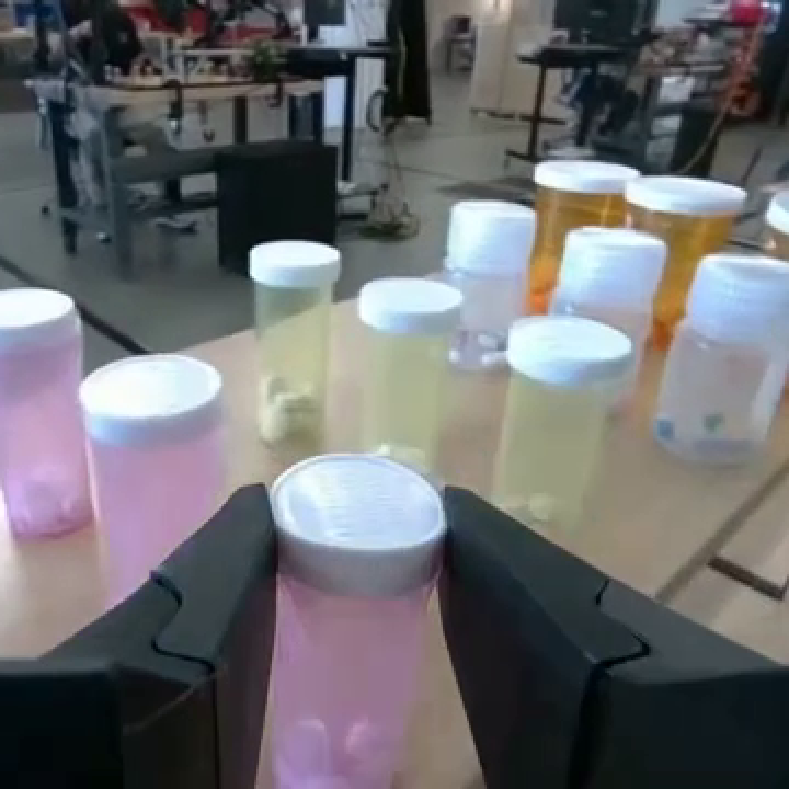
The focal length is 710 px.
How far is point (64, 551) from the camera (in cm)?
18.3
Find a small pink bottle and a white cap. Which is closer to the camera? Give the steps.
Small pink bottle: pixel (18, 325), depth ≈ 16.1 cm
White cap: pixel (358, 507), depth ≈ 10.3 cm
Comparison: 10.3 < 16.1
Answer: white cap
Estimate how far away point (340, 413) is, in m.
0.25
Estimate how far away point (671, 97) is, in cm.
479.6
